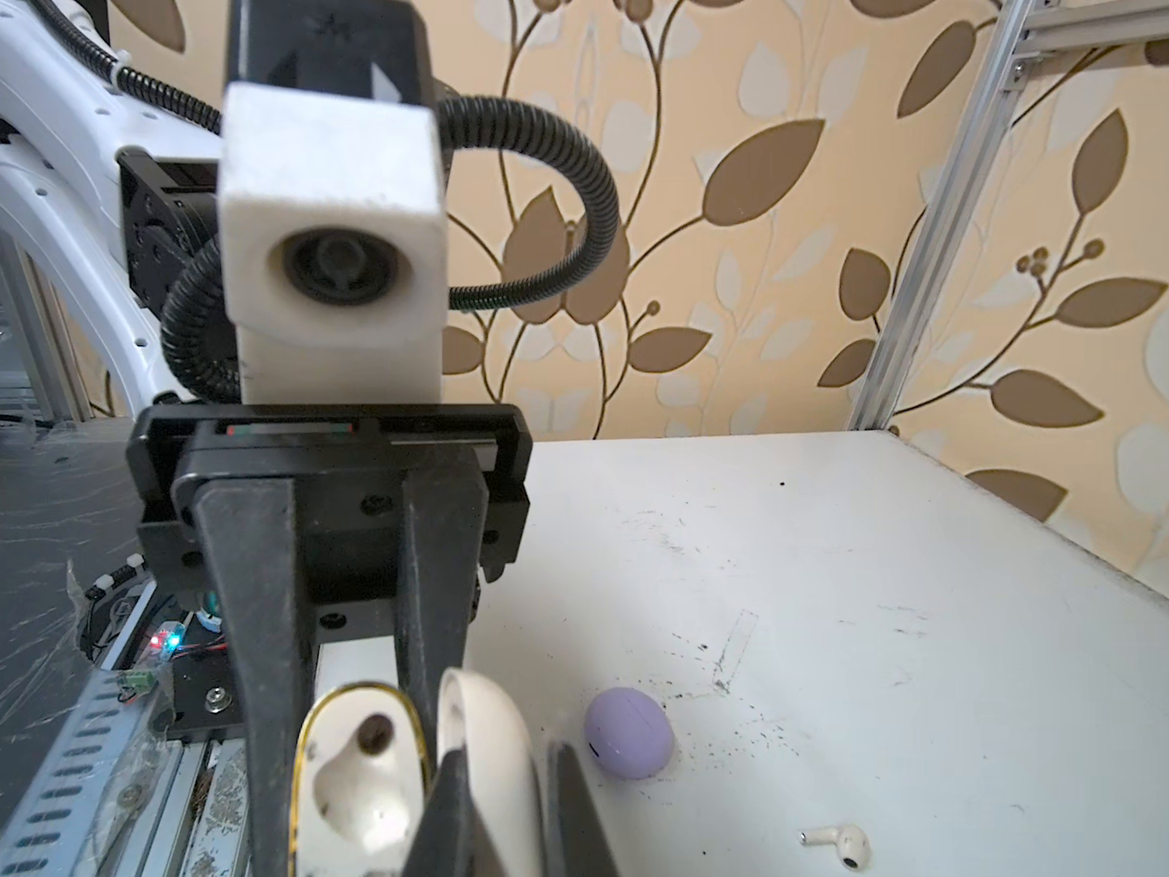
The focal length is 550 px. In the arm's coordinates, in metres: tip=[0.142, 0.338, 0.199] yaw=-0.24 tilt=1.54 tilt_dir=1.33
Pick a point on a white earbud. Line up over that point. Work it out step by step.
White earbud: pixel (841, 837)
Where the gripper would land: (500, 780)
Offset right in the image ≈ 0.192 m
Offset up in the image ≈ 0.105 m (measured parallel to the ground, though from here the point appears below the landing spot)
Image right, in the arm's axes = (cos(yaw), sin(yaw)) = (cos(-0.24), sin(-0.24)) = (0.971, -0.238)
Image up, in the arm's axes = (-sin(yaw), cos(yaw)) = (0.238, 0.971)
Move = offset right × image right + offset up × image up = 0.192 × (0.971, -0.238) + 0.105 × (0.238, 0.971) = (0.211, 0.056) m
New position = tip + move = (0.142, 0.338) + (0.211, 0.056) = (0.353, 0.394) m
Distance to move = √(0.211² + 0.056²) = 0.218 m
Lined up before moving (within 0.02 m)? 0.218 ≥ 0.02, so no
